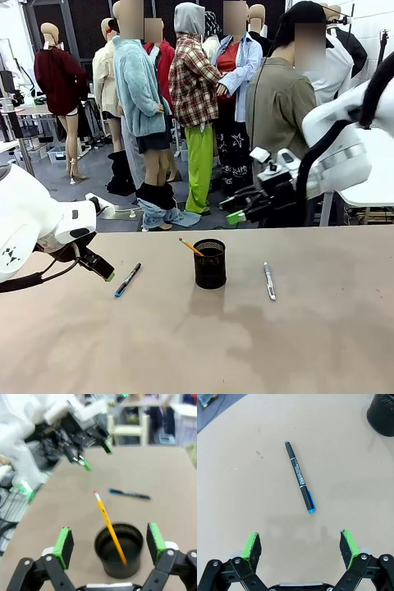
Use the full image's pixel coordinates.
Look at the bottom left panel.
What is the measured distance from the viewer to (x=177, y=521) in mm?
344

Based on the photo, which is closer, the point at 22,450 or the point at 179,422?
the point at 22,450

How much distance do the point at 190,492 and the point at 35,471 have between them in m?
0.740

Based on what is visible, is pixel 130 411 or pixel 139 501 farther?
pixel 130 411

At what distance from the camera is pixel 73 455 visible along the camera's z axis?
1.234ft

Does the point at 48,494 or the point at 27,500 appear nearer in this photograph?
the point at 48,494

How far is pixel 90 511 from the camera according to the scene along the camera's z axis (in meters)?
0.423

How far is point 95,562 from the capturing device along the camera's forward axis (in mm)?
307

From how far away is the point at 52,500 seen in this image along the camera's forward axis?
1.609 ft

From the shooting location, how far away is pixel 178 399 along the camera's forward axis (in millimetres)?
1665

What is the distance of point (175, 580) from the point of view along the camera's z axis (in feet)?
0.782

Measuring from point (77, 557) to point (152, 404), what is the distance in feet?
6.787

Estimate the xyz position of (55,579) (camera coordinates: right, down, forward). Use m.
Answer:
(-0.027, 0.051, 0.076)

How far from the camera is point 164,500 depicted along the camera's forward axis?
40.4 centimetres

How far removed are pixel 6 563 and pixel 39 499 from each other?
25.4 cm

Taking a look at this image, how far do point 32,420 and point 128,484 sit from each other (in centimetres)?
37.0

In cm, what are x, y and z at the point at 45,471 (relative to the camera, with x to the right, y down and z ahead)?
(-91.6, -37.1, 243.9)
